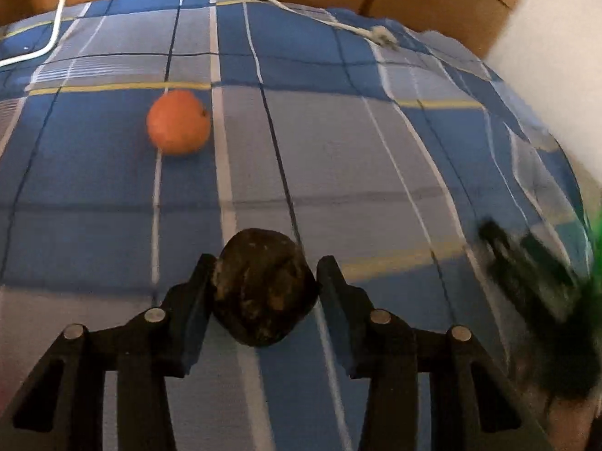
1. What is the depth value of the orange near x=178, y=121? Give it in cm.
Close to 14.6 cm.
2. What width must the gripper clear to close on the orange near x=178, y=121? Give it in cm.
It measures about 3.6 cm.
